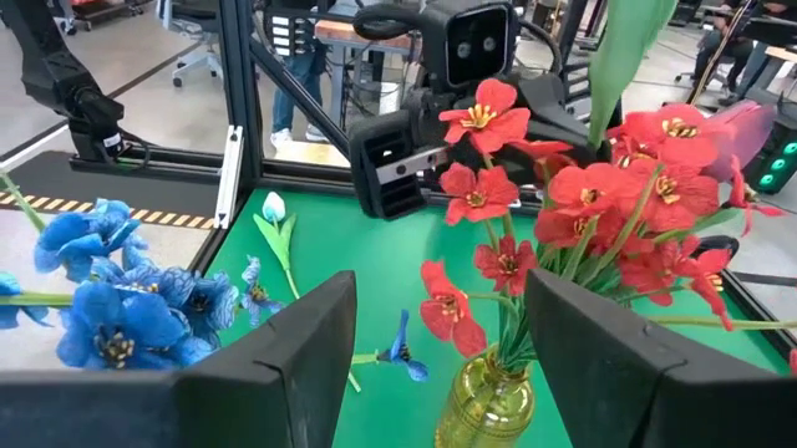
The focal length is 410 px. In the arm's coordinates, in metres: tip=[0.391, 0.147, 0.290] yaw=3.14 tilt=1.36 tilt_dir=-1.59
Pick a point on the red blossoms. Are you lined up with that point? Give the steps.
Red blossoms: pixel (598, 198)
Spot straight below the gripper: below the image
Gap right in the image ≈ 0.068 m
Gap up in the image ≈ 0.055 m
Image right, in the arm's axes = (cos(yaw), sin(yaw)) = (cos(3.14), sin(3.14)) = (-1.000, 0.002)
Image up, in the arm's axes = (-sin(yaw), cos(yaw)) = (-0.002, -1.000)
Move = gap right × image right + gap up × image up = 0.068 × (-1.000, 0.002) + 0.055 × (-0.002, -1.000) = (-0.068, -0.055) m
Goal = tip + move = (0.391, 0.147) + (-0.068, -0.055) = (0.323, 0.092) m
Length of the move = √((-0.068)² + (-0.055)²) = 0.087 m
Lined up (within 0.02 m)? 0.087 ≥ 0.02, so no
